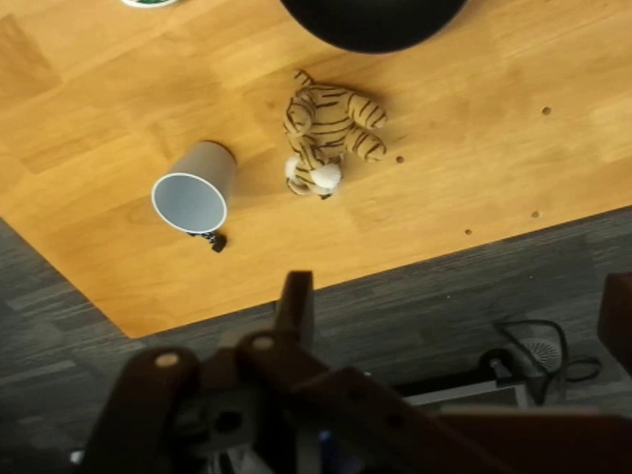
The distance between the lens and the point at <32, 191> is 0.704 m.
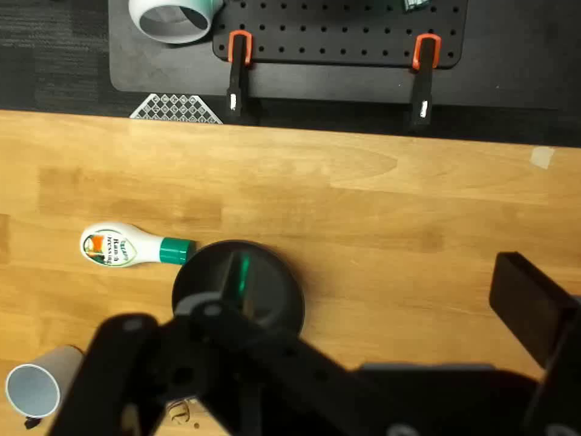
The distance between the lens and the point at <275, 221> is 0.598 m.
